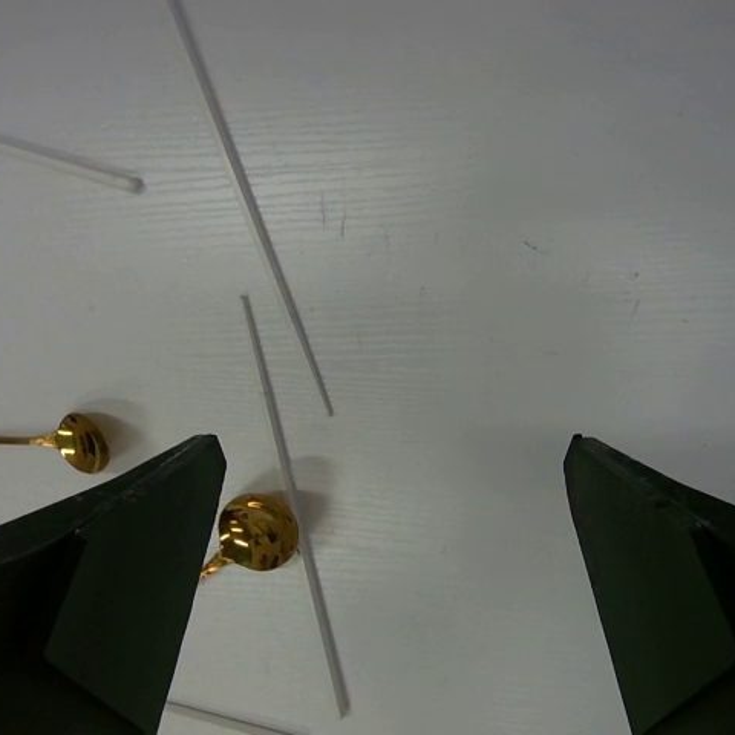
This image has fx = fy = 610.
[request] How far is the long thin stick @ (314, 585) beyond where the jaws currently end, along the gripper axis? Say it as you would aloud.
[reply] Four centimetres
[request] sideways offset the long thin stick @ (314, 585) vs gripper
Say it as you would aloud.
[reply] Left four centimetres
